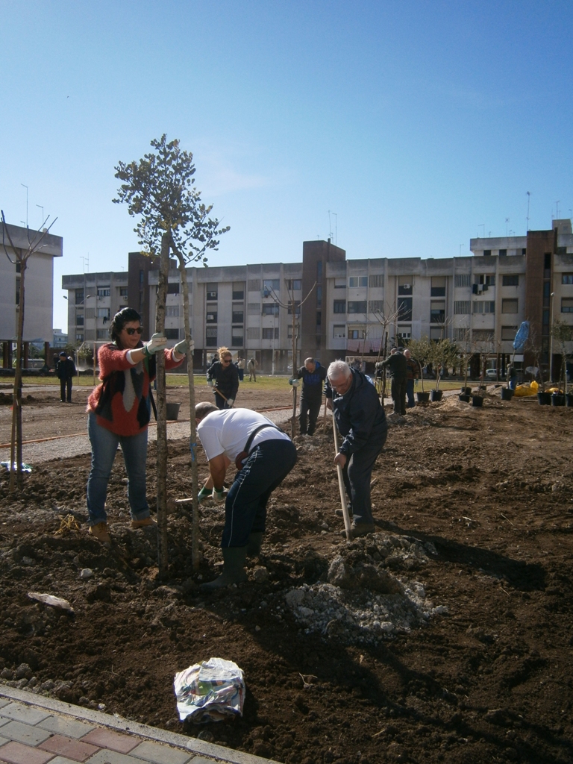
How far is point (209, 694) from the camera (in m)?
2.72
